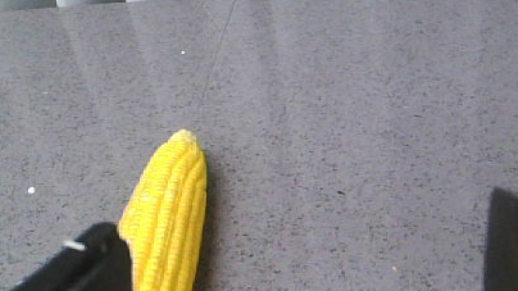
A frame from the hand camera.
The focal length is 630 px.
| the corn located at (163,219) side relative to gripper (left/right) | Left. |
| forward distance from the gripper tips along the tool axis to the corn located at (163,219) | 217 millimetres. |
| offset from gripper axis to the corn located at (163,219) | Left 83 millimetres, down 127 millimetres. |
